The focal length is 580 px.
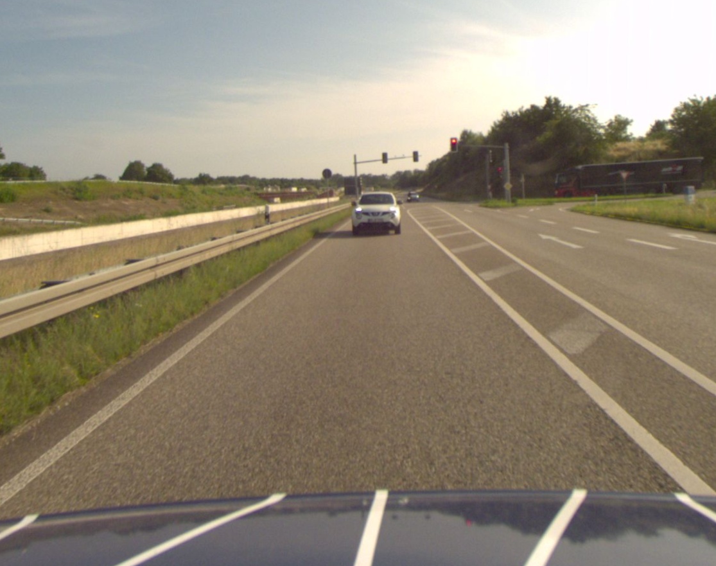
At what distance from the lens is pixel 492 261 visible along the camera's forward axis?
1300 centimetres

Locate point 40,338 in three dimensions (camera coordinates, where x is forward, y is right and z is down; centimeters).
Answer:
(551, -283, 47)

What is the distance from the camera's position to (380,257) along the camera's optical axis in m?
14.5

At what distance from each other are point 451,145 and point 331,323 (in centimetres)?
4677

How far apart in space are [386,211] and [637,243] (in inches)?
376

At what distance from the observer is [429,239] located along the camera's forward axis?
1859 cm

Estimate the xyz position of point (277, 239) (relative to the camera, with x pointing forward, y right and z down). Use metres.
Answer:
(17.18, -2.29, -1.31)

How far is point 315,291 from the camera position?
10.2m

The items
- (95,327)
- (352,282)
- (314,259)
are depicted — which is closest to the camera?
(95,327)

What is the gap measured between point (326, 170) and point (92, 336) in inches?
1179

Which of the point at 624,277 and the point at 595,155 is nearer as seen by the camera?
the point at 624,277

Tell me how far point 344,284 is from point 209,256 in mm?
2466

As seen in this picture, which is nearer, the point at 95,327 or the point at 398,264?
the point at 95,327

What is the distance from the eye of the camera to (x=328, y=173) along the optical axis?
1387 inches

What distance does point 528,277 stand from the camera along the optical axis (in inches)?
415

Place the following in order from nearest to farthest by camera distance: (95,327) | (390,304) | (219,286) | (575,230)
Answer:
(95,327)
(390,304)
(219,286)
(575,230)

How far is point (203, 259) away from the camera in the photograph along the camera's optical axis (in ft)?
30.2

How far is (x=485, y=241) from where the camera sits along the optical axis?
17.4 meters

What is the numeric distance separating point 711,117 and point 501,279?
77792 mm

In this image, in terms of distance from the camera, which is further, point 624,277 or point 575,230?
point 575,230

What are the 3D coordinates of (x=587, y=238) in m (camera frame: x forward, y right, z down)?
(17.82, 7.16, -1.38)

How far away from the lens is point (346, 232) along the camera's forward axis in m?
23.8

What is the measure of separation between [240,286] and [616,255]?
8.70 metres
